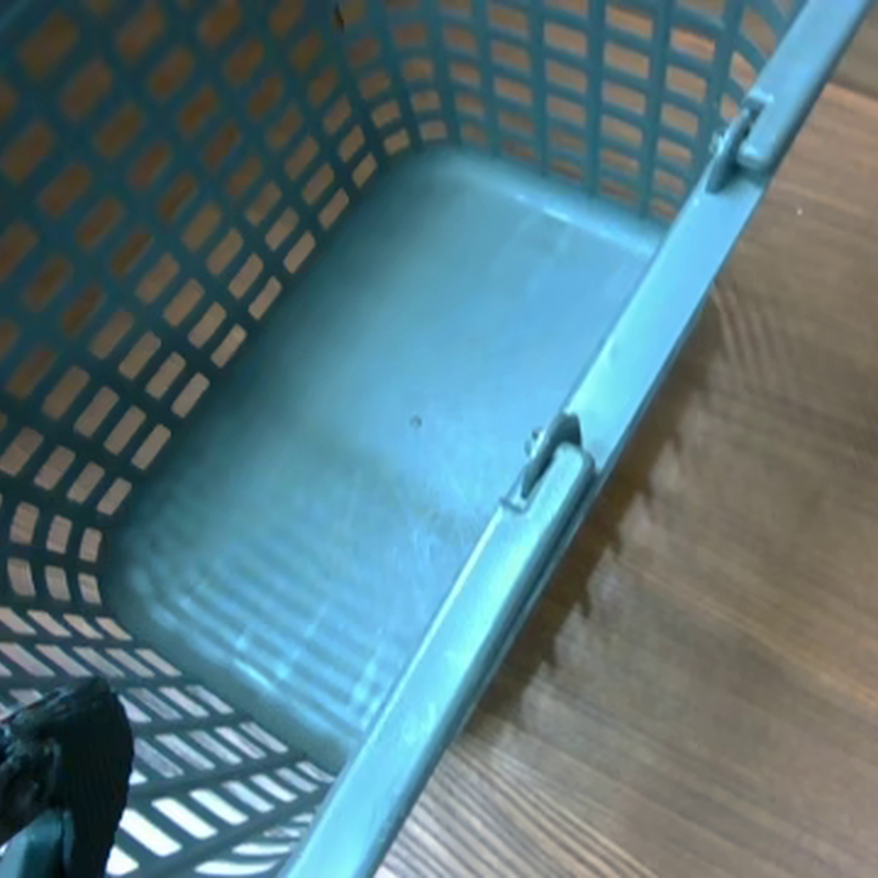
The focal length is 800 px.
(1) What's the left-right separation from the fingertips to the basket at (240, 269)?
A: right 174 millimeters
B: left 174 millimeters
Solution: B: left 174 millimeters
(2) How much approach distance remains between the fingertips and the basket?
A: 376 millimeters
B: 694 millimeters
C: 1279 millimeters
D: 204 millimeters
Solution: A: 376 millimeters
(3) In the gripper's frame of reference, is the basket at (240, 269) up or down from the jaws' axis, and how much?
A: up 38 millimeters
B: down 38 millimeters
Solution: B: down 38 millimeters
